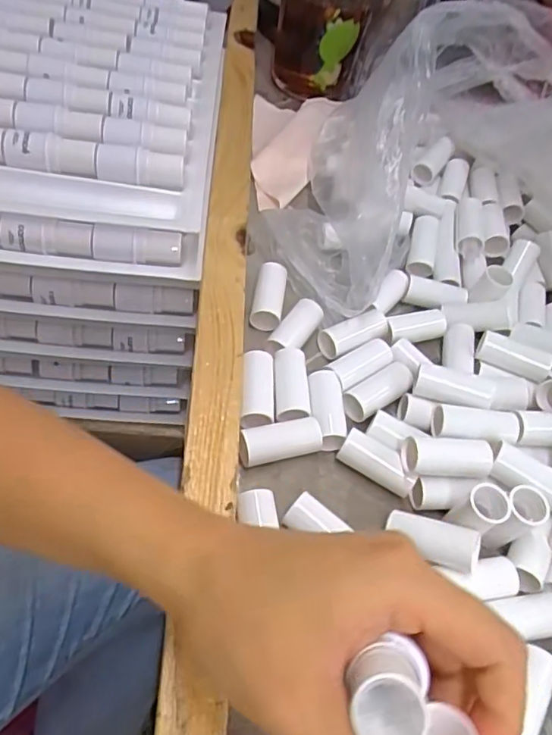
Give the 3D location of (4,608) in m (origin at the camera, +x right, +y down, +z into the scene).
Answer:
(-0.180, 0.160, 0.370)

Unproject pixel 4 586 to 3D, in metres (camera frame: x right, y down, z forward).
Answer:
(-0.182, 0.147, 0.373)

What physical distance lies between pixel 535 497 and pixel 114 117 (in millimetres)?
362

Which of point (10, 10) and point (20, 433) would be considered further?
point (10, 10)

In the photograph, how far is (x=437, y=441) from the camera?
0.309 m

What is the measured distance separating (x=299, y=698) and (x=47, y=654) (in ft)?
1.013

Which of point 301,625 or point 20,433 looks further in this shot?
point 20,433

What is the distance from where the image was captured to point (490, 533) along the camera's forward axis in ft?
1.010

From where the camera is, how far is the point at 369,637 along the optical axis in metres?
0.177

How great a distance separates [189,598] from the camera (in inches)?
7.54

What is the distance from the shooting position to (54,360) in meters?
0.457

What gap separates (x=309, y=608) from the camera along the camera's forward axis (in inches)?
6.92

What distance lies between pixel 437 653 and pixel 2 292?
36.0 centimetres

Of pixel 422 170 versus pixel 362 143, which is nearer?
pixel 362 143

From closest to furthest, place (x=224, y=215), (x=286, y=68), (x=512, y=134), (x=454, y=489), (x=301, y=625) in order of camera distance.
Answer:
(x=301, y=625) < (x=454, y=489) < (x=224, y=215) < (x=512, y=134) < (x=286, y=68)

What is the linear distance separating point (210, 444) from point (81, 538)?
0.312 feet

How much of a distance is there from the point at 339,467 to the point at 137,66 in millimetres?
340

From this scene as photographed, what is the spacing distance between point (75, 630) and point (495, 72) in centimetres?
53.2

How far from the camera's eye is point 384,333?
14.75 inches

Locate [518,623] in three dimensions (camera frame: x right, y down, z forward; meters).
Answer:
(0.124, 0.131, 0.284)

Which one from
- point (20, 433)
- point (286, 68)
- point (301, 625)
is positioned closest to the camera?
point (301, 625)

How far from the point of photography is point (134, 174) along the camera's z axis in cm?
36.9

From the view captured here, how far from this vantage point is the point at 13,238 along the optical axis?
356mm
